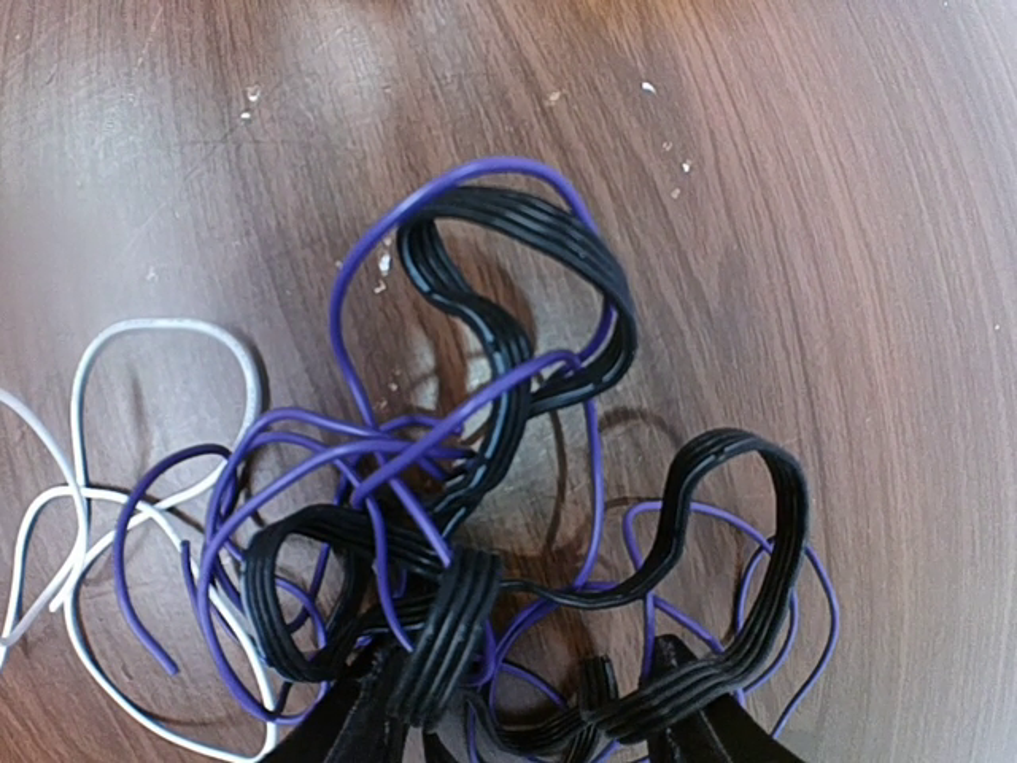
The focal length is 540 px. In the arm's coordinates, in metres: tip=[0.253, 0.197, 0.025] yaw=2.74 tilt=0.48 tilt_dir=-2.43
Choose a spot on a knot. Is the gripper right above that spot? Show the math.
Knot: pixel (447, 644)
Going straight down, the gripper lands at: (509, 635)
Error right in the image ~ -0.016 m
Error up in the image ~ 0.017 m
Image right, in the arm's axes = (cos(yaw), sin(yaw)) = (cos(2.74), sin(2.74)) = (-0.920, 0.391)
Image up, in the arm's axes = (-sin(yaw), cos(yaw)) = (-0.391, -0.920)
Move = error right * image right + error up * image up = -0.016 * (-0.920, 0.391) + 0.017 * (-0.391, -0.920) = (0.008, -0.022) m
Goal = tip + move = (0.253, 0.197) + (0.008, -0.022) = (0.261, 0.175) m
Length of the move = sqrt(0.008**2 + (-0.022)**2) = 0.023 m
Lined up (within 0.02 m)? 0.023 >= 0.02, so no
